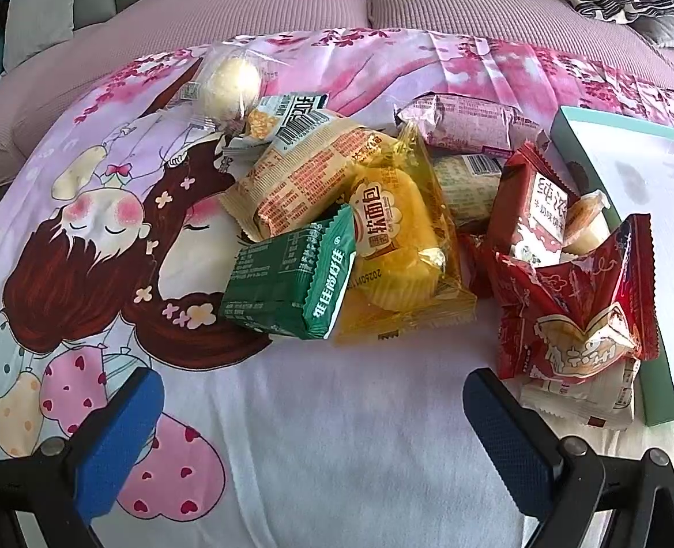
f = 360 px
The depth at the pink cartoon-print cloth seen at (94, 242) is 8.5 in.
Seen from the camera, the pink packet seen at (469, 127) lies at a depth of 7.6 in.
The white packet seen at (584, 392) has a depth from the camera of 5.2 in.
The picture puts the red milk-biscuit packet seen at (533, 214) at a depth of 6.3 in.
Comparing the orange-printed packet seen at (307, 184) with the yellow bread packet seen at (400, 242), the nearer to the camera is the yellow bread packet.
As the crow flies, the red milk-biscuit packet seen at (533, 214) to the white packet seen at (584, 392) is 3.6 in.
